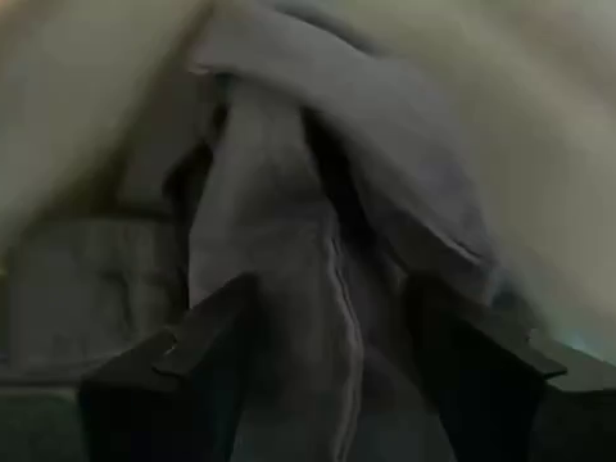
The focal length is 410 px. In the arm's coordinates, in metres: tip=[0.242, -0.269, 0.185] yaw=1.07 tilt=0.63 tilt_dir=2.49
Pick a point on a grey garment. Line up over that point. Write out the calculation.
Grey garment: pixel (321, 220)
Going straight down, the gripper lands at: (335, 299)
Offset right in the image ~ -0.005 m
Offset up in the image ~ 0.019 m
Image right, in the arm's axes = (cos(yaw), sin(yaw)) = (cos(1.07), sin(1.07)) = (0.480, 0.877)
Image up, in the arm's axes = (-sin(yaw), cos(yaw)) = (-0.877, 0.480)
Move = offset right * image right + offset up * image up = -0.005 * (0.480, 0.877) + 0.019 * (-0.877, 0.480) = (-0.019, 0.005) m
New position = tip + move = (0.242, -0.269) + (-0.019, 0.005) = (0.223, -0.264) m
Distance to move = sqrt((-0.019)**2 + 0.005**2) = 0.01965 m
Already lined up (within 0.02 m)? 0.01965 < 0.02, so yes
